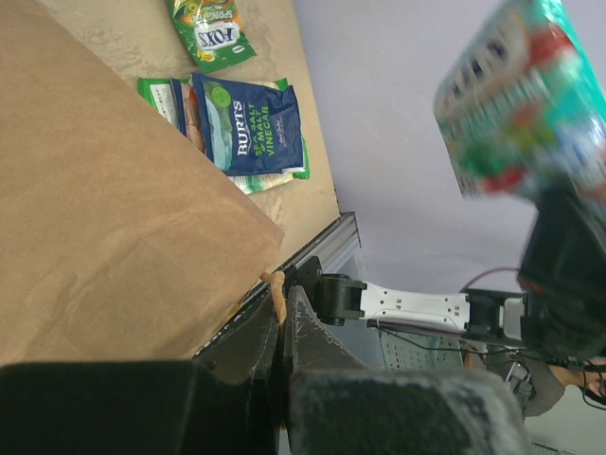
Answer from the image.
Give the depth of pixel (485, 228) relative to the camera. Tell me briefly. Estimated at 774 millimeters.
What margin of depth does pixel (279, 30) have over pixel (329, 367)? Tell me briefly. 627 millimeters more distance.
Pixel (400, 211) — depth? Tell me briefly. Estimated at 862 millimeters.
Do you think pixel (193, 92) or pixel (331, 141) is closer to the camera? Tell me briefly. Pretty sure it's pixel (193, 92).
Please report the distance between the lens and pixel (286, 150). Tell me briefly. Approximately 619 millimeters.
